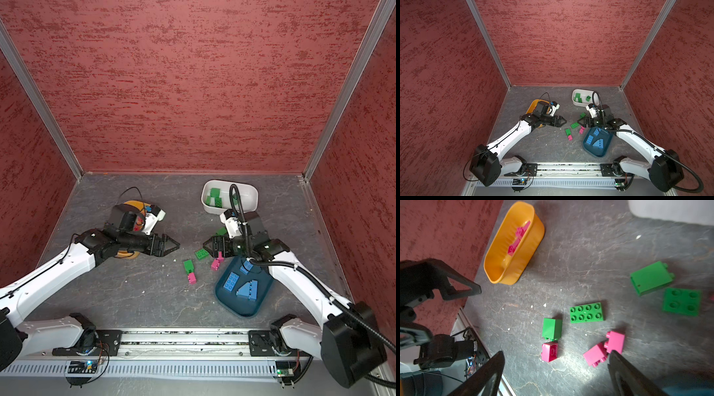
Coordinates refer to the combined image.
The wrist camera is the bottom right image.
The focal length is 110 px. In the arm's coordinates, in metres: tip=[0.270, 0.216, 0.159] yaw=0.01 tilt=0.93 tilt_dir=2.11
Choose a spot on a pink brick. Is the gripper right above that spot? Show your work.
Pink brick: pixel (614, 341)
Going straight down, the gripper lands at: (596, 342)
Gap right in the picture ≈ 0.035 m
Gap up in the picture ≈ 0.005 m
Picture right, in the arm's axes = (cos(yaw), sin(yaw)) = (cos(0.01), sin(0.01)) = (1.000, 0.010)
Picture up, in the arm's axes = (-sin(yaw), cos(yaw)) = (-0.010, 1.000)
Move = gap right · picture right + gap up · picture up = 0.035 · (1.000, 0.010) + 0.005 · (-0.010, 1.000) = (0.035, 0.005) m
Target = tip + move = (0.270, 0.216) + (0.035, 0.005) = (0.305, 0.221) m
Distance to move = √(0.035² + 0.005²) = 0.035 m
Lined up (within 0.02 m)? 0.035 ≥ 0.02, so no
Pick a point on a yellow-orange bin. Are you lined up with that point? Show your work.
Yellow-orange bin: pixel (519, 268)
Going straight down, the gripper lands at: (596, 342)
Gap right in the picture ≈ -0.204 m
Gap up in the picture ≈ 0.200 m
Picture right, in the arm's axes = (cos(yaw), sin(yaw)) = (cos(0.01), sin(0.01)) = (1.000, 0.010)
Picture up, in the arm's axes = (-sin(yaw), cos(yaw)) = (-0.010, 1.000)
Move = gap right · picture right + gap up · picture up = -0.204 · (1.000, 0.010) + 0.200 · (-0.010, 1.000) = (-0.206, 0.198) m
Target = tip + move = (0.270, 0.216) + (-0.206, 0.198) = (0.064, 0.414) m
Distance to move = √((-0.206)² + 0.198²) = 0.286 m
Lined up (within 0.02 m)? 0.286 ≥ 0.02, so no
